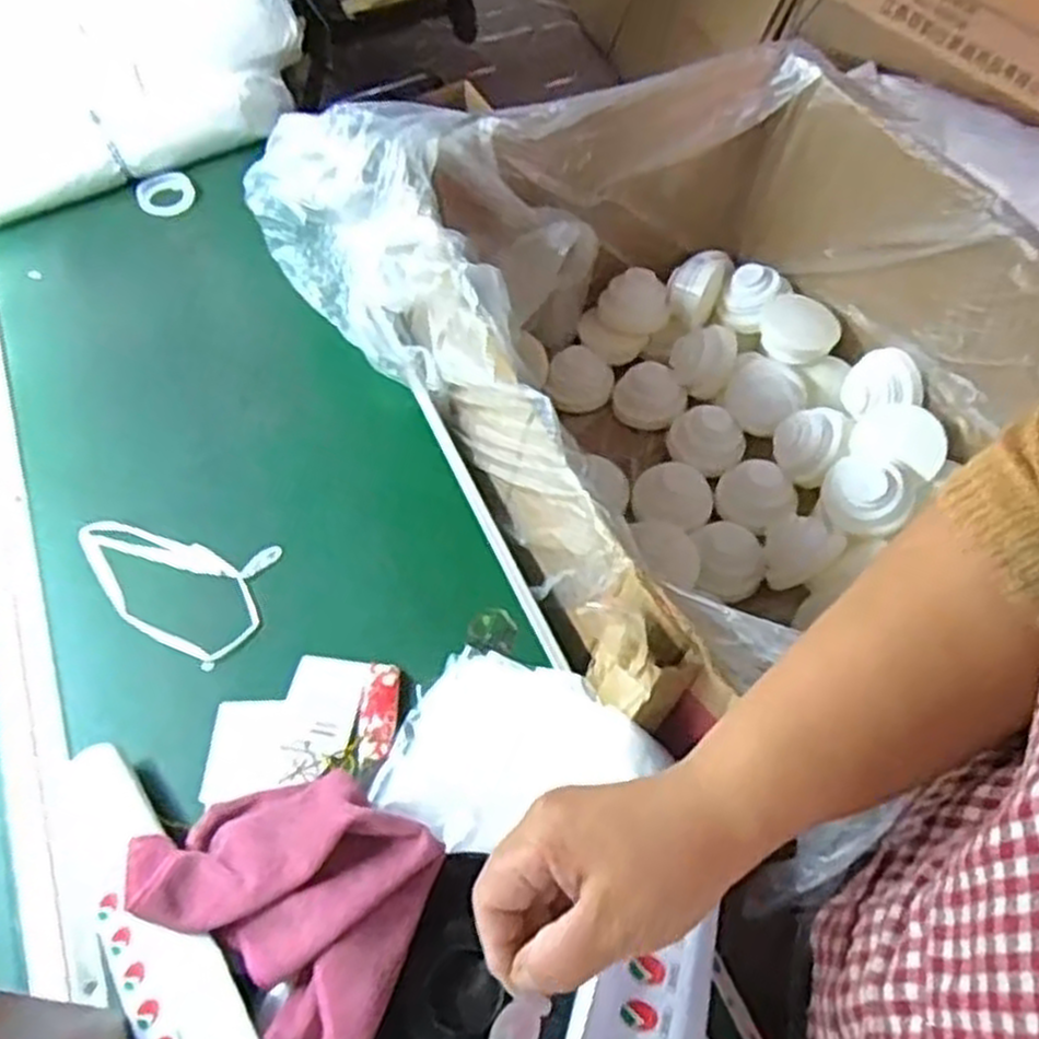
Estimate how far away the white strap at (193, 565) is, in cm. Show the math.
Opposite edges: (78, 530), (279, 560)
Physical size ≈ 15.2 cm
Size in the image = sqrt((279 - 78)^2 + (560 - 530)^2) = 203 px
Focal length ≈ 870 px
Distance from the camera = focal length * physical size / size in the image = 870 * 15.2 / 203 = 65.1 cm
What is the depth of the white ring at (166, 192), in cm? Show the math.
Opposite edges: (135, 195), (197, 195)
Physical size ≈ 6.6 cm
Size in the image = 197 - 135 = 62 px
Distance from the camera = focal length * physical size / size in the image = 870 * 6.6 / 62 = 92.6 cm
